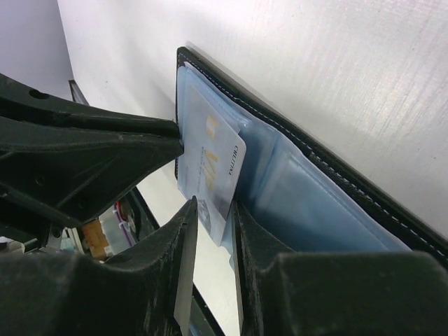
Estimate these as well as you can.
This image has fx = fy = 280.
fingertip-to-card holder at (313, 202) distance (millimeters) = 60
